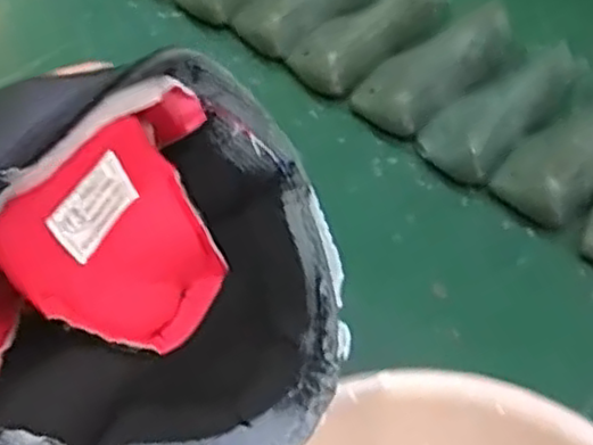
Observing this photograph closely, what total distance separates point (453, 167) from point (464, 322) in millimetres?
162

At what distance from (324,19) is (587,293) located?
15.75 inches

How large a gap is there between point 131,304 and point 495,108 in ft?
1.666

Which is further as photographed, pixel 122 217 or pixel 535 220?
pixel 535 220

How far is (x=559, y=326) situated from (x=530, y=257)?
7.3 centimetres

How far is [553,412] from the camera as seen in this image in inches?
16.82

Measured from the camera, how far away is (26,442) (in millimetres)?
271

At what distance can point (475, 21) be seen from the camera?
0.787 m

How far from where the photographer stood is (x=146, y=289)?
1.004 ft

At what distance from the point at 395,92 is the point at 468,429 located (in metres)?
0.388

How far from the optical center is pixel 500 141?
2.343 feet

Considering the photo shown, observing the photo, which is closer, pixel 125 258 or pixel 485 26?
pixel 125 258

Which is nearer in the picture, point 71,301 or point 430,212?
point 71,301

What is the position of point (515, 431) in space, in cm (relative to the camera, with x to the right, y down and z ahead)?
(12.4, 11.9, 43.7)

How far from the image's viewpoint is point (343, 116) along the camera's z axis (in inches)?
31.42

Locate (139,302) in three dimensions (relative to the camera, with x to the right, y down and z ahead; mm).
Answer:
(-61, 31, 304)

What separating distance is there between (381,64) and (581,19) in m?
0.328

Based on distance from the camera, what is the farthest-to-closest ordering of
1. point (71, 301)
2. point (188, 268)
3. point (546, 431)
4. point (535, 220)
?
point (535, 220) → point (546, 431) → point (188, 268) → point (71, 301)

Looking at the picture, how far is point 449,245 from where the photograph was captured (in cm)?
68.9

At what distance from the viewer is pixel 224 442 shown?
0.317 metres

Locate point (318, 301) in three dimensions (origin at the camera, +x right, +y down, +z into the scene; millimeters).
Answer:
(9, 34, 336)

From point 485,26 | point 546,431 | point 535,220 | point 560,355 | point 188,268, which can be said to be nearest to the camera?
point 188,268

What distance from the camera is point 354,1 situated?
0.864 metres
